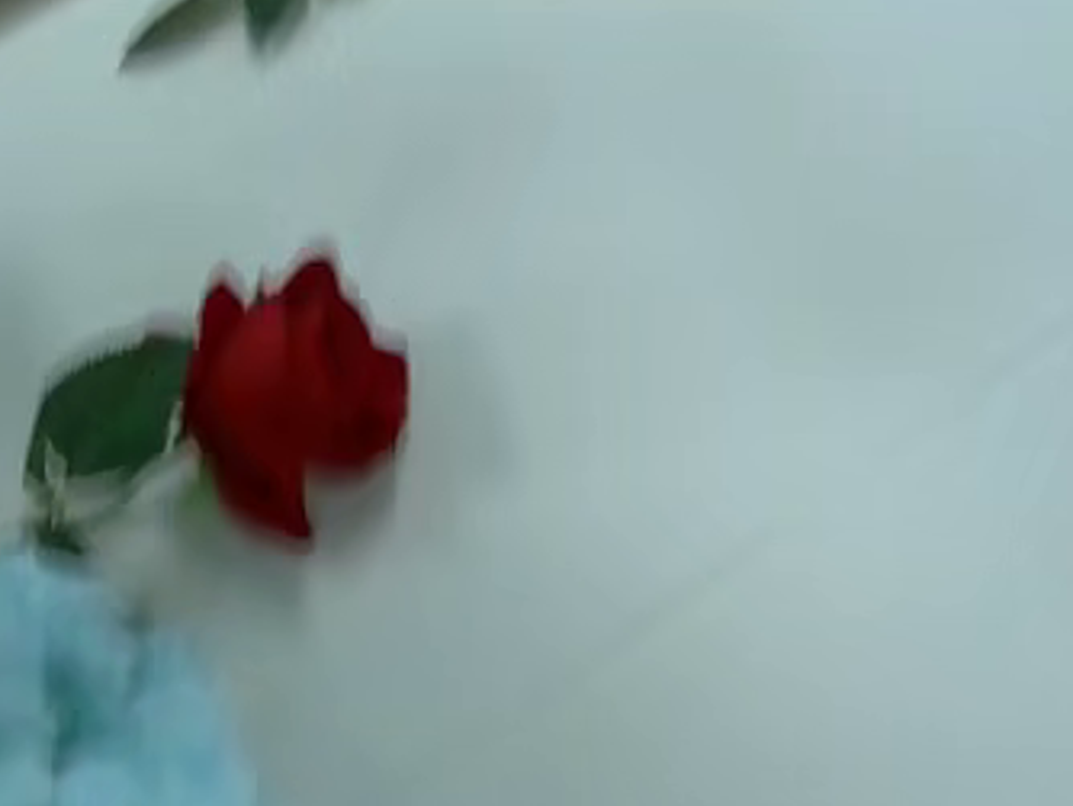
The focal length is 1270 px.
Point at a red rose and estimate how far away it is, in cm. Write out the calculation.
Location: (290, 380)
Endpoints: (209, 293), (349, 473)
Apparent span = sqrt((349 - 209)^2 + (473 - 293)^2) = 228 px
Real span: about 7.8 cm
Distance from the camera = focal length * real span / apparent span = 1270 * 7.8 / 228 = 43.4 cm
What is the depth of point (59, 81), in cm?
63.7
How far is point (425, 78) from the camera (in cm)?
56.2
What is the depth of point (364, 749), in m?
0.389
